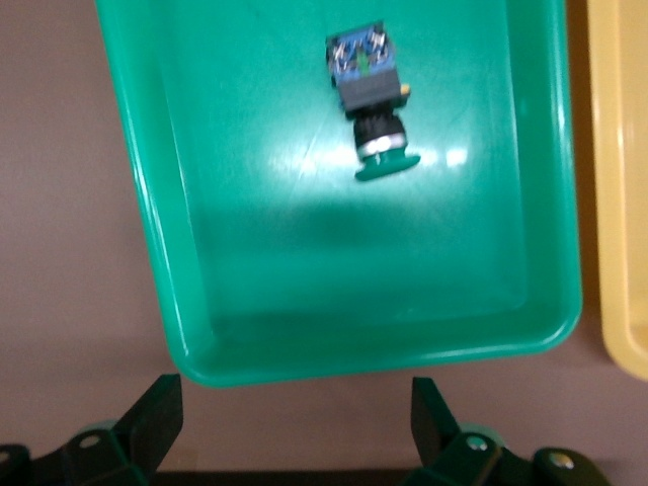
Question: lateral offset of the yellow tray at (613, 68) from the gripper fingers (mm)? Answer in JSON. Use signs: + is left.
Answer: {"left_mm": -161}

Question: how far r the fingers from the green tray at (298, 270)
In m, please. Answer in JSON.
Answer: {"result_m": 0.105}

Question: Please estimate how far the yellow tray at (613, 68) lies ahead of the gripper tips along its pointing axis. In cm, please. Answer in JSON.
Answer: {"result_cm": 5.5}

